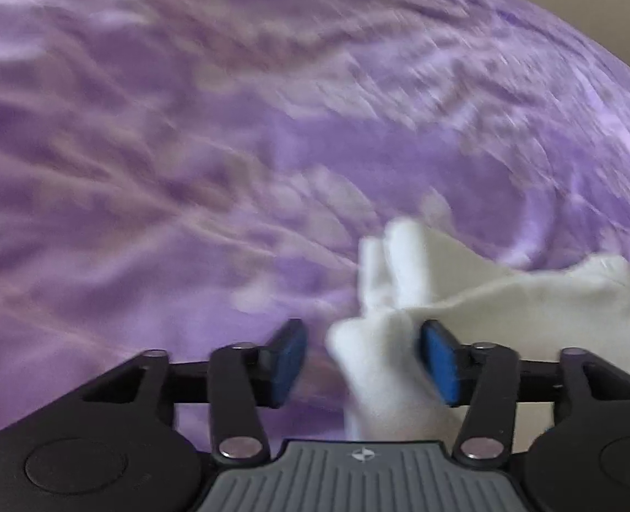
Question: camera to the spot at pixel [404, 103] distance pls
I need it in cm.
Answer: 30.3 cm

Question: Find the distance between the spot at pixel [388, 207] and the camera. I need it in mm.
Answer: 234 mm

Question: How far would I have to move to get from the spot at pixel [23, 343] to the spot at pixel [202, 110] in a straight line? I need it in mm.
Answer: 174 mm

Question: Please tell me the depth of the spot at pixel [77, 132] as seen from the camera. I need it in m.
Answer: 0.188 m

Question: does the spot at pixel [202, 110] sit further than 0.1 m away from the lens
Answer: Yes

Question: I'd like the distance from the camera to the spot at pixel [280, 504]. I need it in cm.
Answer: 5.1 cm

